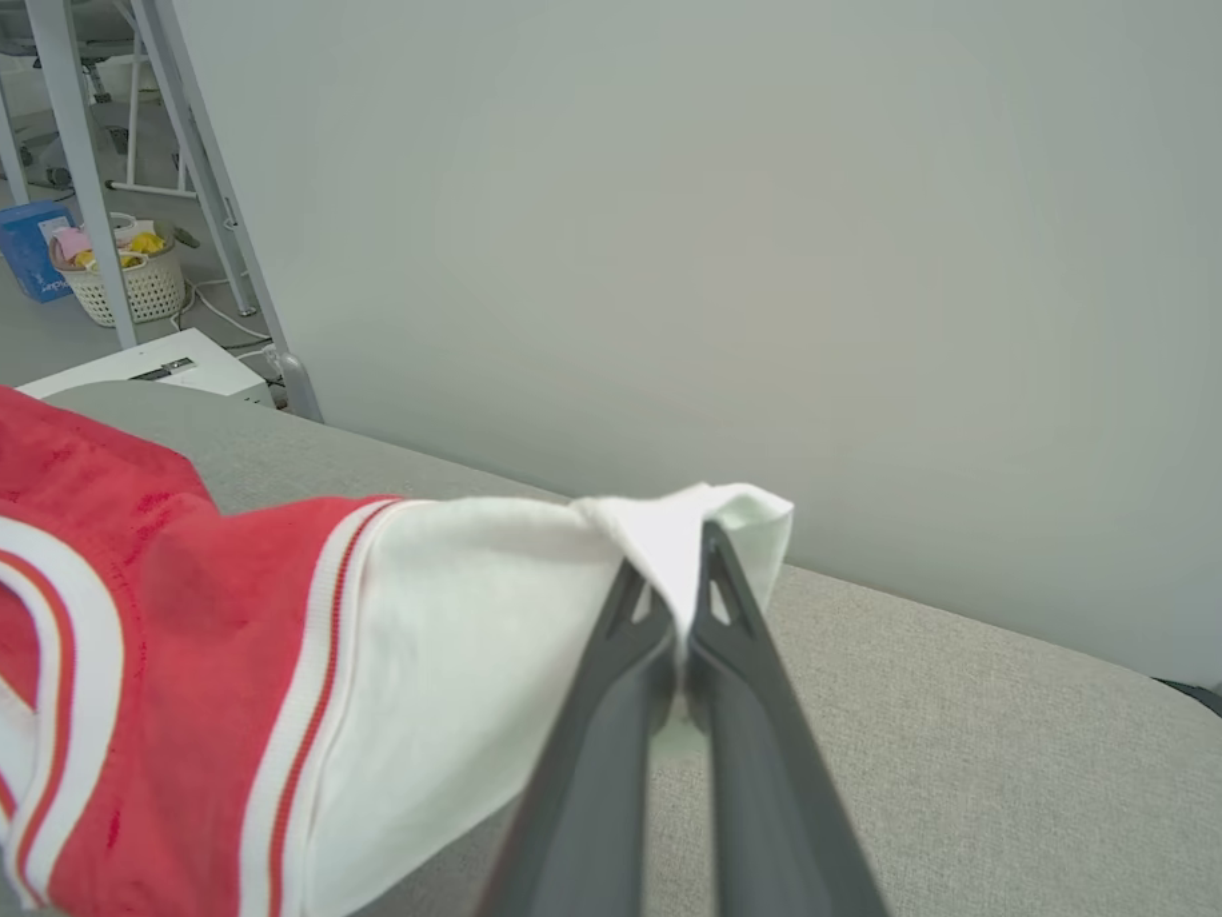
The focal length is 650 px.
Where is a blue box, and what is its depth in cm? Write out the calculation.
Pixel: (27, 250)
Opposite edges: (24, 204), (51, 301)
Size in the image = sqrt((51 - 24)**2 + (301 - 204)**2) = 101 px
Real size ~ 22.7 cm
Distance = focal length * real size / size in the image = 650 * 22.7 / 101 = 146.1 cm
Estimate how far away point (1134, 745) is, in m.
0.413
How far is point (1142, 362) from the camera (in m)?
0.472
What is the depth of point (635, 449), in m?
0.740
